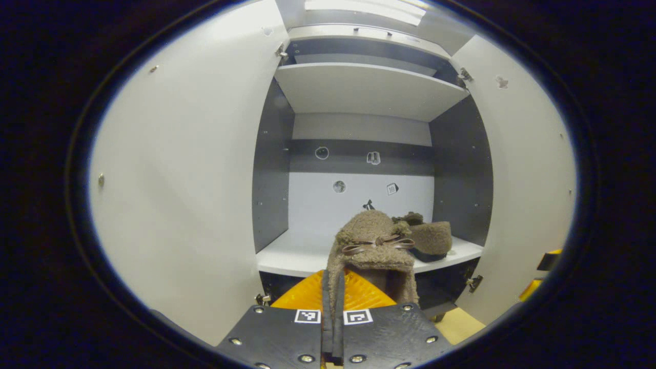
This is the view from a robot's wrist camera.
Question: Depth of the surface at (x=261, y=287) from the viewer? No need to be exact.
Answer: Approx. 10 in.

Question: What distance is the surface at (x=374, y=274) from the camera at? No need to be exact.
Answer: Approx. 6 in.

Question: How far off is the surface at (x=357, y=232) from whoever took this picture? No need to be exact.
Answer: Approx. 7 in.

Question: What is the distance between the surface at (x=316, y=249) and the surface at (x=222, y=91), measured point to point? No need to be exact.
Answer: Approx. 15 in.

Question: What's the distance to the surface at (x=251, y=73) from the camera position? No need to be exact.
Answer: Approx. 7 in.

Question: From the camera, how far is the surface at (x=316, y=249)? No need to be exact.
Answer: Approx. 14 in.

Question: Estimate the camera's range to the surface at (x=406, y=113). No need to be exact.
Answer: Approx. 19 in.

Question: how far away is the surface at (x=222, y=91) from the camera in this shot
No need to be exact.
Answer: Approx. 5 in.

